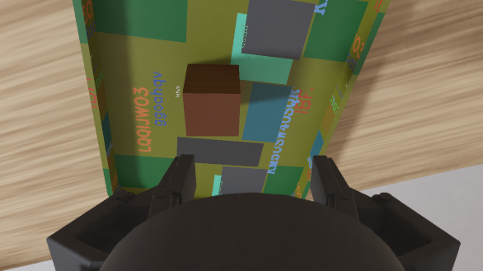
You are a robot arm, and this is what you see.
**Is the tray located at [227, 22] within a radius of 3 cm around the gripper fingertips? Answer yes or no.**
No

**the move, not forward, that aims the claw at the block? Give it in centimeters.**
2.3 left, 2.4 up

**how far left-right is point [46, 253] relative to the hand
Give it in centimeters.**
21.4 left

**From the tips of the fingers, how far forward along the approach axis is the block? Give it in centimeters. Number only.**
3.7

**left/right distance from the fingertips to point [10, 156]
Give it in centimeters.**
18.5 left

**From the gripper's perspective, how far above or below its aim is point [46, 253]? Give it in centimeters.**
17.3 down

